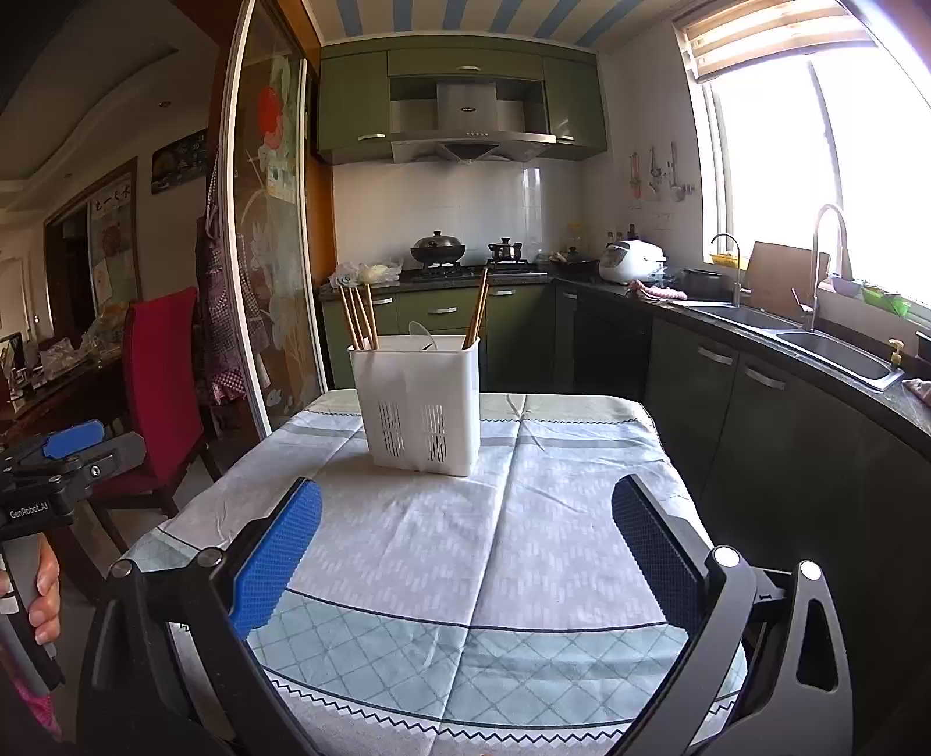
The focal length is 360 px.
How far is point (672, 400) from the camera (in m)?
1.000
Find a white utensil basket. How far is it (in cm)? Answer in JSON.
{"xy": [418, 392], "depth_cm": 38.2}
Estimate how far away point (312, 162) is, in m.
1.608
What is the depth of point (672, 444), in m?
1.012
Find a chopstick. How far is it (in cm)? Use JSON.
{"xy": [476, 324], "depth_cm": 38.3}
